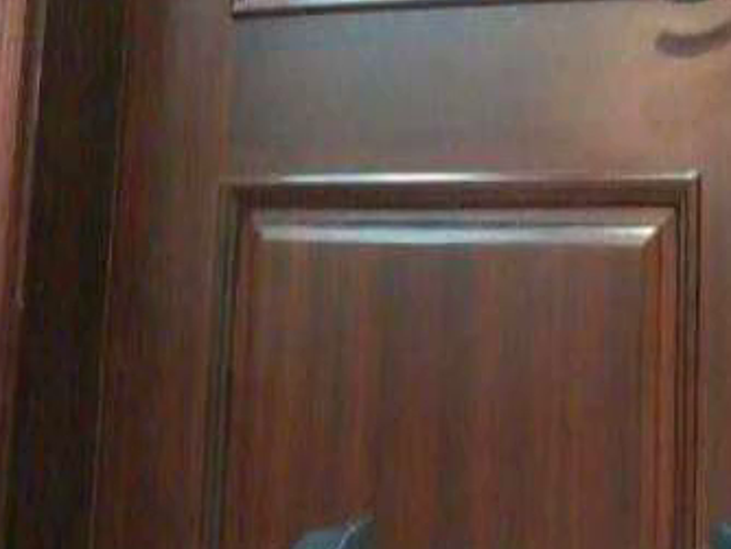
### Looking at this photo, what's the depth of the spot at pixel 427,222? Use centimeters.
around 64.6 cm

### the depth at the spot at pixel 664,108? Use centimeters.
around 57.8 cm

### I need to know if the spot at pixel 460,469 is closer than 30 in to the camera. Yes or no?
yes

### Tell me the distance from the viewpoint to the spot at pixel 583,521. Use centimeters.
around 56.8 cm

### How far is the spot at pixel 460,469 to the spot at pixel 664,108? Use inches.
around 11.5 in

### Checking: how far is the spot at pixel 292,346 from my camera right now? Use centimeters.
around 67.9 cm

